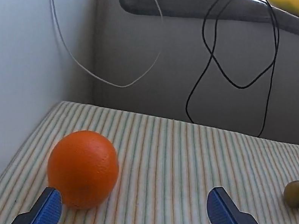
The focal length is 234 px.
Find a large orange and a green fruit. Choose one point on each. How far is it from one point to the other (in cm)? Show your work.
Large orange: pixel (83, 168), depth ≈ 17.9 cm
Green fruit: pixel (296, 193), depth ≈ 21.0 cm
Difference across the image ≈ 22.7 cm
Depth difference = 21.0 − 17.9 = 3.1 cm
Distance = √(difference across the image² + depth difference²) = √(22.7² + 3.1²) = 22.9 cm
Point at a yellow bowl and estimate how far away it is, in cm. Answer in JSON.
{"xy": [296, 4], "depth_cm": 38.2}
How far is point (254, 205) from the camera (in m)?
0.220
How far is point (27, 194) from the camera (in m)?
0.204
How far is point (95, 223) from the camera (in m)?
0.193
